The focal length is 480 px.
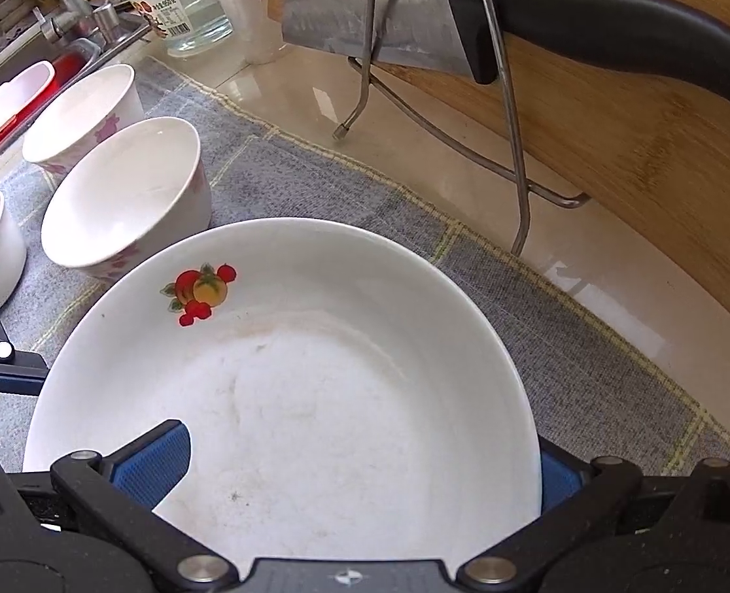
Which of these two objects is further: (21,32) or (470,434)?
(21,32)

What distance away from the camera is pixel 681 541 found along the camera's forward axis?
0.054 metres

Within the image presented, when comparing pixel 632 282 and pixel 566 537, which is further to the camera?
pixel 632 282

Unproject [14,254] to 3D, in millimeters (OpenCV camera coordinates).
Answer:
(-252, -33, 284)

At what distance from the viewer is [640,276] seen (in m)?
0.209

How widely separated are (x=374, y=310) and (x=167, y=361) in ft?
0.248

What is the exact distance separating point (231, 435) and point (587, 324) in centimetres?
15.7

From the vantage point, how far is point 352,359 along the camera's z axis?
0.152m

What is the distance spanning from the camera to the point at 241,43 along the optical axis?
1.205ft

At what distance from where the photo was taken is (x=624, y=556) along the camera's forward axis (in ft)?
0.176

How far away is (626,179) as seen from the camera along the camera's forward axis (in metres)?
0.158

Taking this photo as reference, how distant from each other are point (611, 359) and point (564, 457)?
10.9 cm

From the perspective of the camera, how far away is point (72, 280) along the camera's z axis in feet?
0.947

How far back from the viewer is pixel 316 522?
0.435 feet

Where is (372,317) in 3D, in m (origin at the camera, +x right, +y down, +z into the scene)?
(0.002, 0.006, 0.151)

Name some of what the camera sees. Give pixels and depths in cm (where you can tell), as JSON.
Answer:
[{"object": "black-handled knife", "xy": [614, 24], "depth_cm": 11.7}, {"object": "bent steel wire rack", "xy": [503, 63]}, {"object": "grey woven cloth", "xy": [313, 174], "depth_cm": 28.3}]

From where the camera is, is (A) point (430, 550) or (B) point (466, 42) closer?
(A) point (430, 550)

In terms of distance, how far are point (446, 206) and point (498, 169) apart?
0.043 m
